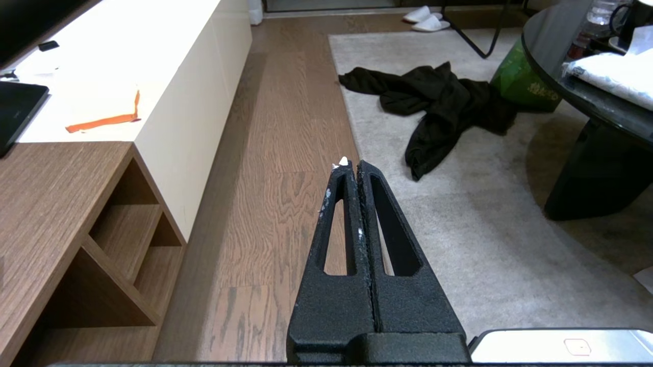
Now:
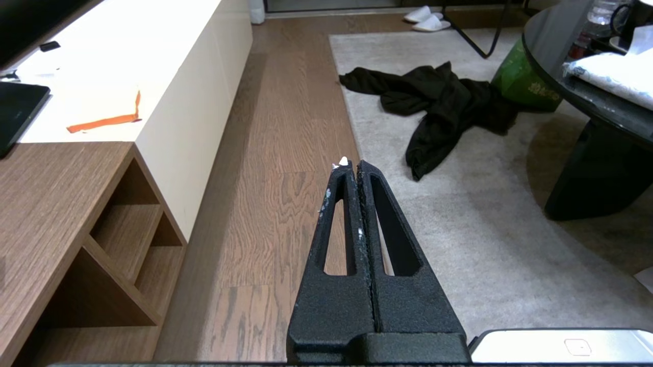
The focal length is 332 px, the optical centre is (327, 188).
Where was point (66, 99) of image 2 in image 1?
[65, 98]
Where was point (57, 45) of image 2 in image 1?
[56, 44]
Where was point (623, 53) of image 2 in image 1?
[622, 53]
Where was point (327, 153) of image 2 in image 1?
[327, 153]
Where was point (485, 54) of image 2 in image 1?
[485, 54]
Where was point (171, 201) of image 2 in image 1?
[170, 201]
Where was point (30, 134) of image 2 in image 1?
[29, 134]
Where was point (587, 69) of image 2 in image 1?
[586, 69]
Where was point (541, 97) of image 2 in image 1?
[540, 97]
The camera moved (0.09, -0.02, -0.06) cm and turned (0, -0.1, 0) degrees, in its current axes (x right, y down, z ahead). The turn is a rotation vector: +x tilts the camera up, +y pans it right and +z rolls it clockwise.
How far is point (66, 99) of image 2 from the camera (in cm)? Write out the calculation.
Same point in image 1: (65, 98)
Lens distortion: small
Corrected for the turn = (65, 98) rotated by (0, 0.1, 0) degrees = (66, 98)
Shift in y = 98 - 99 = -1 px, too small to triangulate
Estimated depth ≈ 57.8 cm
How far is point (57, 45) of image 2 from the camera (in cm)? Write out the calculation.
Same point in image 1: (56, 44)
Lens distortion: small
Corrected for the turn = (56, 44) rotated by (0, 0.1, 0) degrees = (57, 44)
Shift in y = 44 - 45 = -1 px, too small to triangulate
Estimated depth ≈ 71.1 cm
